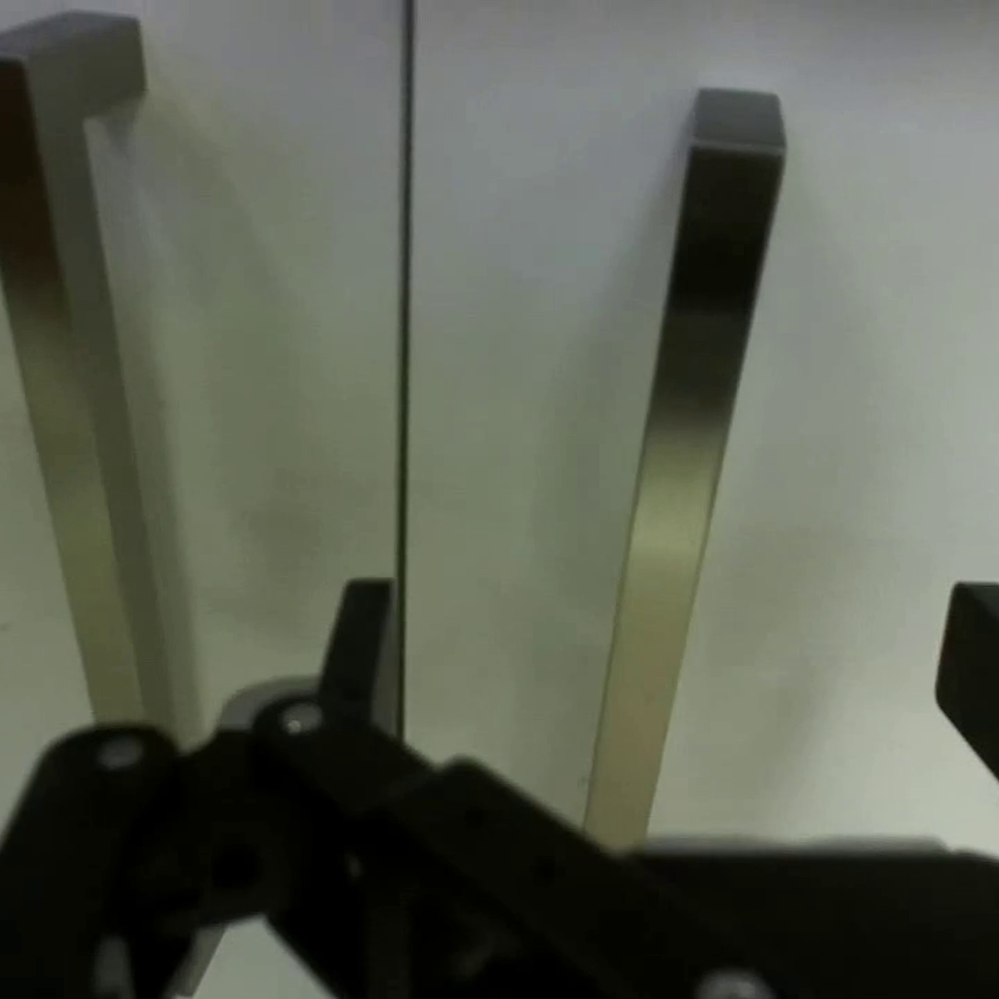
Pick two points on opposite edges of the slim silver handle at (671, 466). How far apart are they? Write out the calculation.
True size ≈ 1.2 cm
Edge pixels: (640, 462), (718, 474)
Size in the image = √((718 - 640)² + (474 - 462)²) = 79 px
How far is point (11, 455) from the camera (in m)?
0.23
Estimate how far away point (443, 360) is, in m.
0.19
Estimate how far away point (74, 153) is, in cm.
15.6
